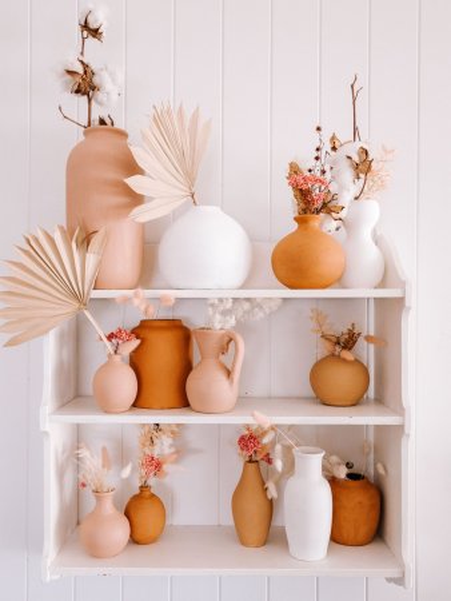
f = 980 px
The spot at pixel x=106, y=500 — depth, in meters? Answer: 1.789 m
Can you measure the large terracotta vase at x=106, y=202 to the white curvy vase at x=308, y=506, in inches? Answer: 25.8 in
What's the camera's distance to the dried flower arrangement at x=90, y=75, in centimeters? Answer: 179.7 cm
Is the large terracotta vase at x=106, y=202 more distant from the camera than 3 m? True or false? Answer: False
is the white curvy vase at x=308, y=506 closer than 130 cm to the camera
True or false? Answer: False
